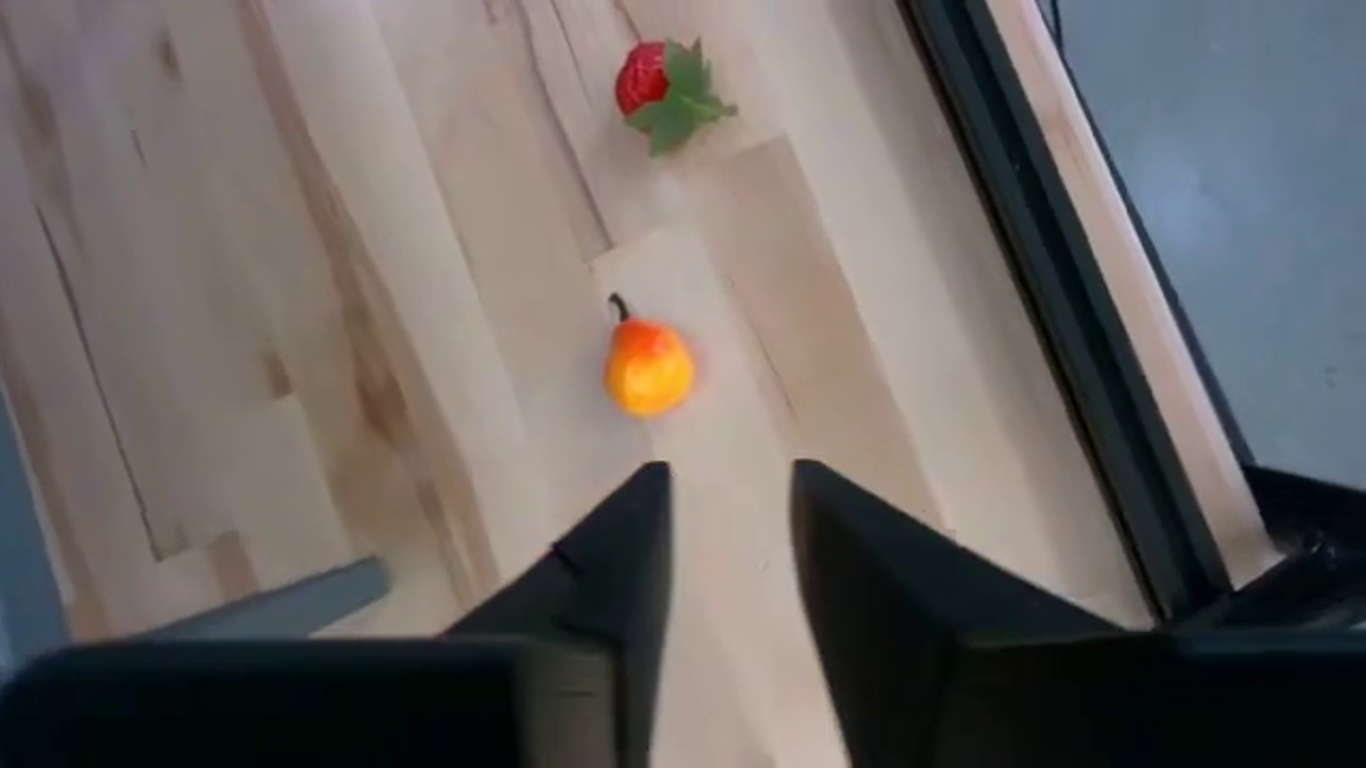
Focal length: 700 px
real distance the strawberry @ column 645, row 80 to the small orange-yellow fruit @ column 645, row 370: 9.7 centimetres
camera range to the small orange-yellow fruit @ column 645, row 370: 23.5 centimetres
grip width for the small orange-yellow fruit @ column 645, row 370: 3.0 centimetres
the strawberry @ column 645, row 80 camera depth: 23.2 centimetres
